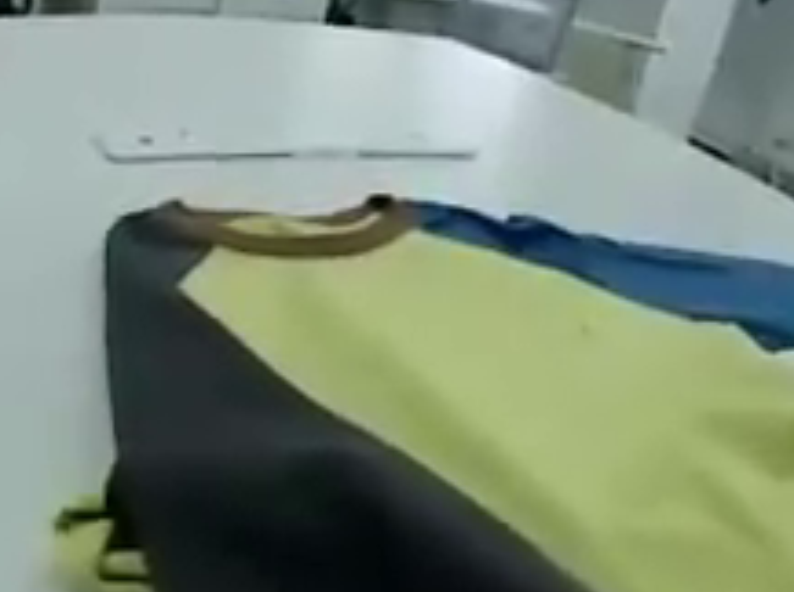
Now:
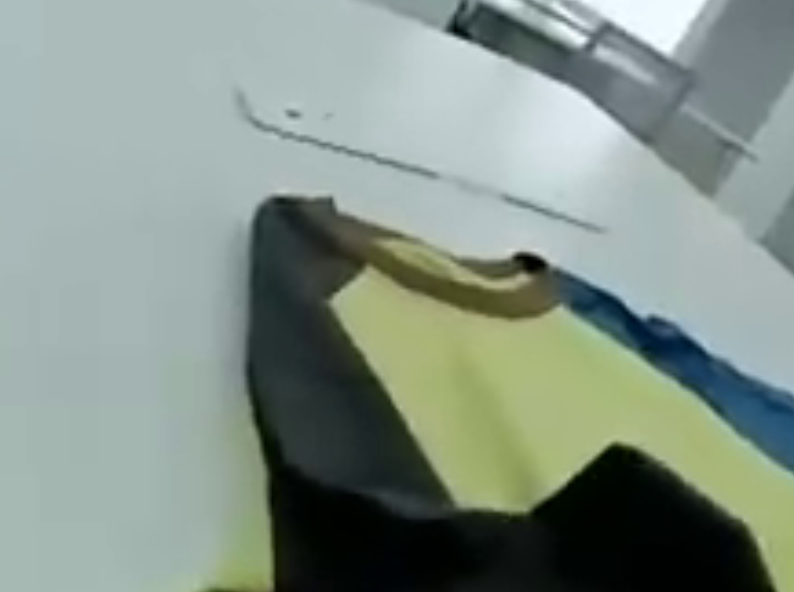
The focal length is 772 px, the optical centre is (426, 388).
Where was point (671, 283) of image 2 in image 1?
[542, 182]
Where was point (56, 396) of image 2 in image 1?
out of view
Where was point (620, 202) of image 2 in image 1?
[486, 127]
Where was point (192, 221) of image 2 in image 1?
[60, 254]
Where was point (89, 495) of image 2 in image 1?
out of view
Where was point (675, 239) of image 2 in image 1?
[550, 144]
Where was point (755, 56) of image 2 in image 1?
out of view
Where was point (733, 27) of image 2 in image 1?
out of view
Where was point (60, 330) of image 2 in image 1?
out of view
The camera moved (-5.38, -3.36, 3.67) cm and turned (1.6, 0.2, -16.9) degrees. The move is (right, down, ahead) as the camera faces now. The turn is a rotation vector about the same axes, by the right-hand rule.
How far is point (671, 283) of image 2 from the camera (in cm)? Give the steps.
Match in image 1: (542, 182)
Lens distortion: too large to triangulate
Depth by eye ≈ 55.4 cm
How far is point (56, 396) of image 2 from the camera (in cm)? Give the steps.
Match in image 1: out of view, so can't triangulate
Depth by eye ≈ 18.6 cm
